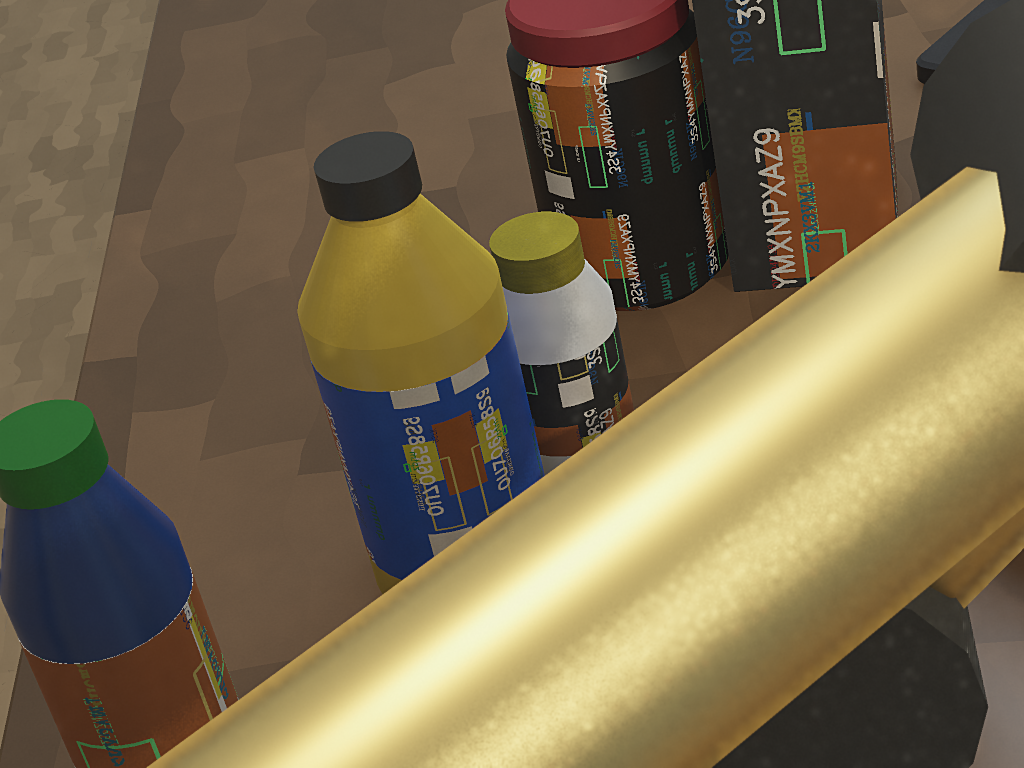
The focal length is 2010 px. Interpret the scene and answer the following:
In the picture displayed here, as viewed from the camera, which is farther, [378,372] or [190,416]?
[190,416]

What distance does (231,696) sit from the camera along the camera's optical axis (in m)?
0.58

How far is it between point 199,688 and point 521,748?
30.1cm

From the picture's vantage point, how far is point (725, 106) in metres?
0.73

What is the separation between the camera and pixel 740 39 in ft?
2.34

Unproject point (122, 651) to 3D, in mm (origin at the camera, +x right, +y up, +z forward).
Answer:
(-104, -71, 537)

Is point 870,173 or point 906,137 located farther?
point 906,137

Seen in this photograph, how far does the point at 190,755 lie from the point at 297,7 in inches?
33.22

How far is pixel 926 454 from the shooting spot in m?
0.30

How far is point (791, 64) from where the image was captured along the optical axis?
2.354 feet

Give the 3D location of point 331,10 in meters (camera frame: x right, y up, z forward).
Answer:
(-0.096, 0.198, 1.067)

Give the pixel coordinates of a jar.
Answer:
[621, 139]

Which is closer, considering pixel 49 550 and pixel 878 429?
pixel 878 429

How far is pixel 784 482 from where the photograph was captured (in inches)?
11.53

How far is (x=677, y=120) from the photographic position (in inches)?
28.95

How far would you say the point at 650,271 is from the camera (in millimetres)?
764

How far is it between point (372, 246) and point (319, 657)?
0.32m

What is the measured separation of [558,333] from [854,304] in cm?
35.1
